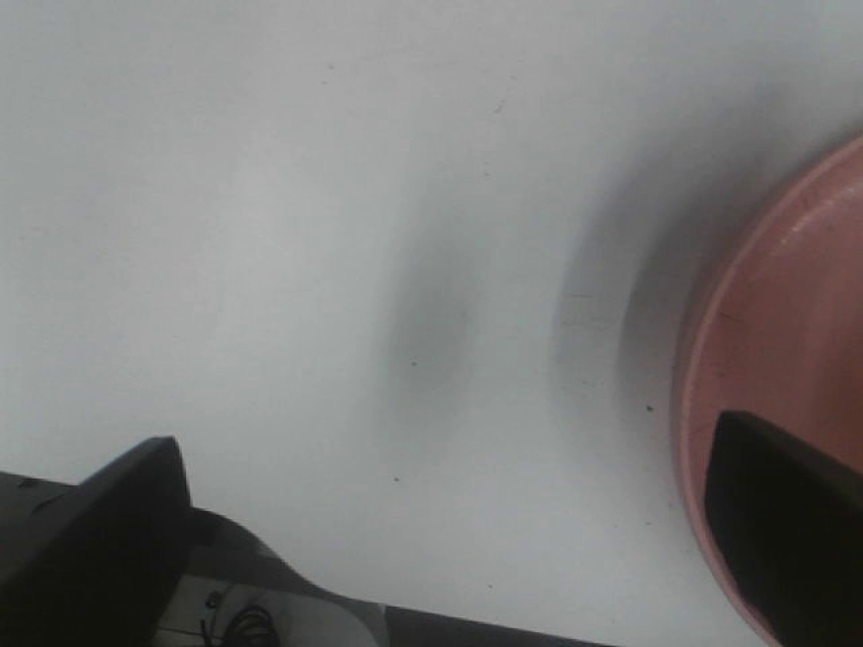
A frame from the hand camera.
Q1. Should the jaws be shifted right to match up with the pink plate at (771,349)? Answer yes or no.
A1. Yes.

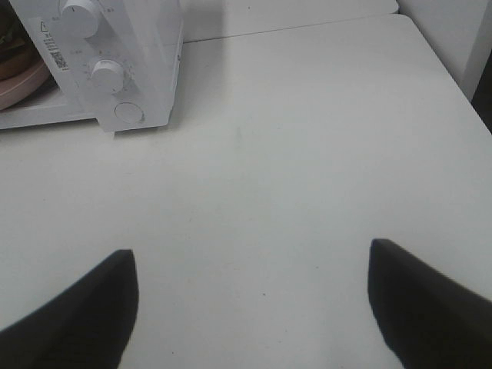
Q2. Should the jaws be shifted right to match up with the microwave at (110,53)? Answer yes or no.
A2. No.

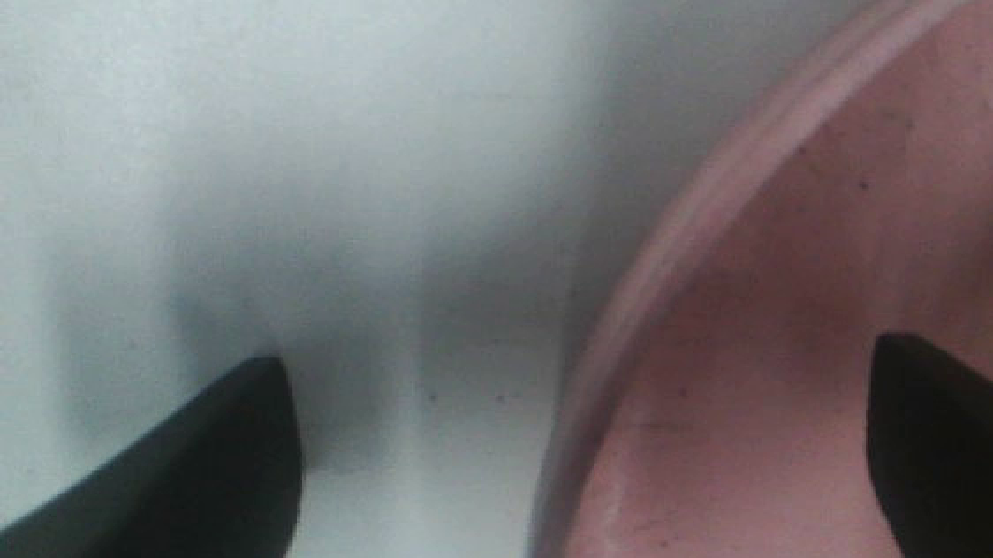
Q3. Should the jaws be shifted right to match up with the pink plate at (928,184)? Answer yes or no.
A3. Yes.

